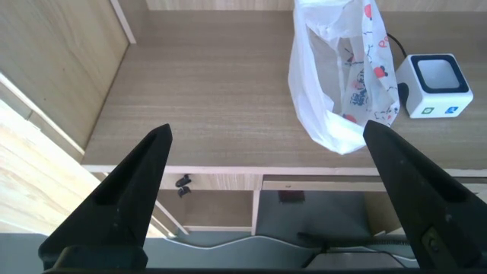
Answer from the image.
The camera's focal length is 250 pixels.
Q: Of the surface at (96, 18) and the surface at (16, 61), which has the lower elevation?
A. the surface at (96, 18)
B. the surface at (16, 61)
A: A.
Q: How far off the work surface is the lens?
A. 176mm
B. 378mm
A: B.
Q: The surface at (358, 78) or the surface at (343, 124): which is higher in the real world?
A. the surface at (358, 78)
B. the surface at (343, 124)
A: B.
